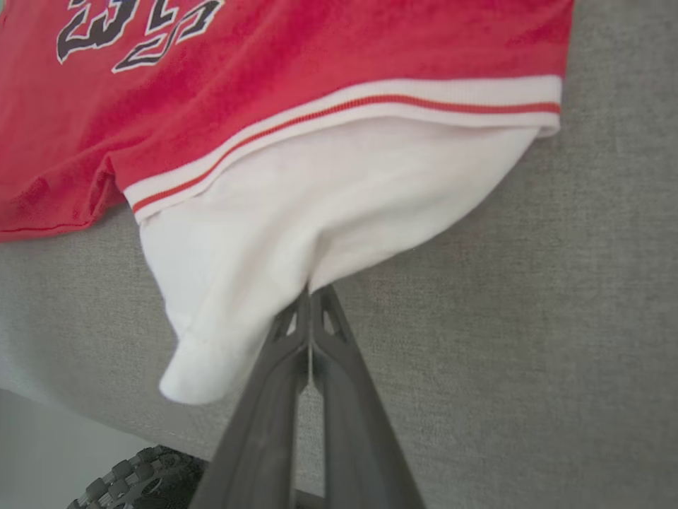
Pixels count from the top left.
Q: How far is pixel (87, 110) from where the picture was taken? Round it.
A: 0.18 meters
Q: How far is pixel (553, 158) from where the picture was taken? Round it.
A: 0.10 meters
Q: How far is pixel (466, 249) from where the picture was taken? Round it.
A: 0.11 meters
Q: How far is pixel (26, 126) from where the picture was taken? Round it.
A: 0.21 meters
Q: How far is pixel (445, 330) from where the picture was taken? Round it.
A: 0.12 meters
